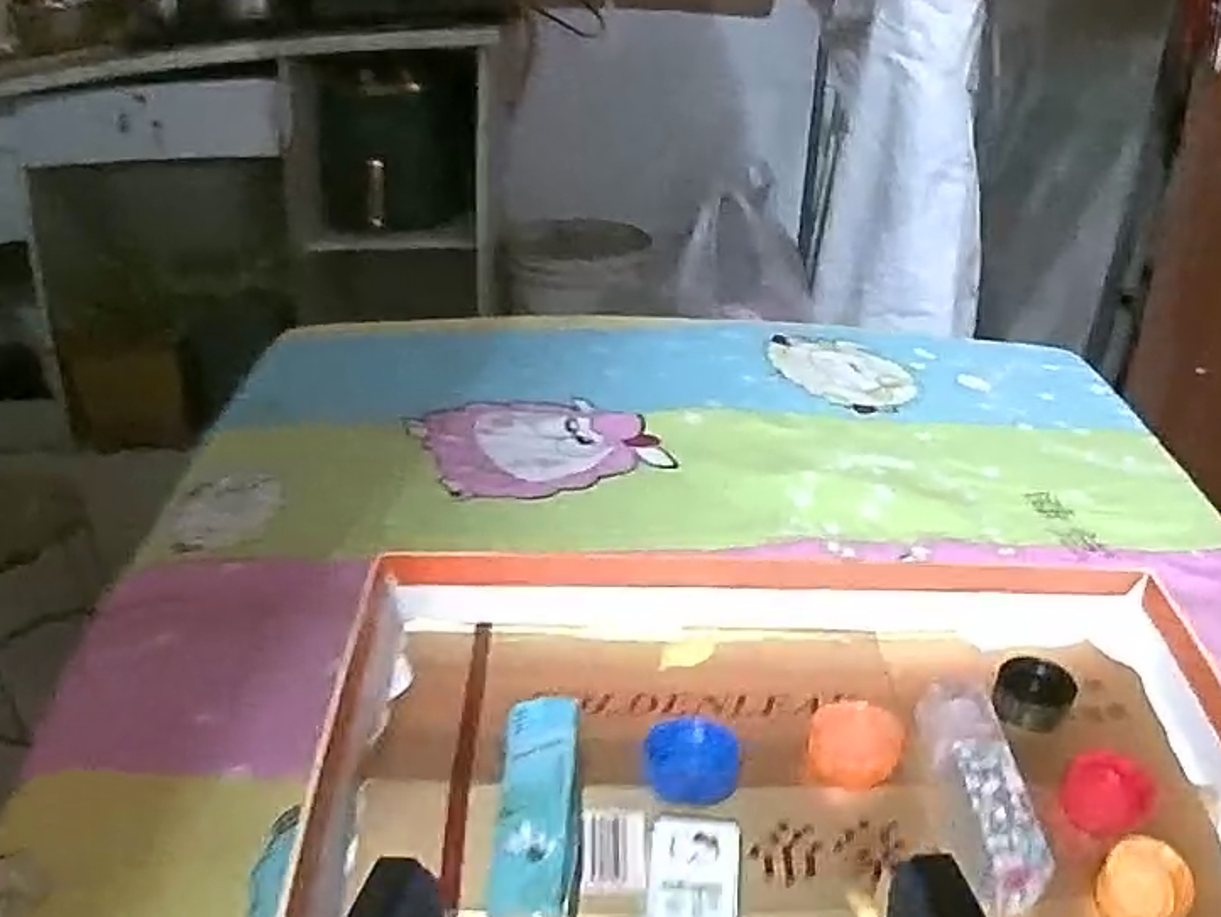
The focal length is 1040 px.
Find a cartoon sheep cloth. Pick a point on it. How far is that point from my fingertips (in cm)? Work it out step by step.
Where the fingertips would meet: pixel (669, 879), depth ≈ 13.1 cm
Cartoon sheep cloth: pixel (516, 454), depth ≈ 49.5 cm
Forward = object depth - fingertip depth = 49.5 - 13.1 = 36.4 cm
Right of the fingertips ≈ -7.4 cm
Down from the fingertips ≈ -10.9 cm
Distance = √(forward² + right² + down²) = √(36.4² + (-7.4)² + (-10.9)²) = 38.7 cm
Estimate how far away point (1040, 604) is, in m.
0.386
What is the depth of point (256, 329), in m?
1.689
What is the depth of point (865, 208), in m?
1.410
